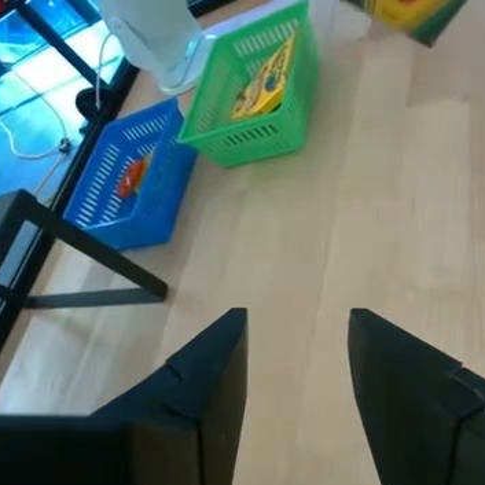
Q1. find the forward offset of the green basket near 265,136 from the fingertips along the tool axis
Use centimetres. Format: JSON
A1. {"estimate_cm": 30.2}

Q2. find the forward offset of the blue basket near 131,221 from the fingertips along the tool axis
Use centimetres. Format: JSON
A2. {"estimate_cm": 28.1}

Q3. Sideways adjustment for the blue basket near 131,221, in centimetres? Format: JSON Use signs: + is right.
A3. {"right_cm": -12.1}

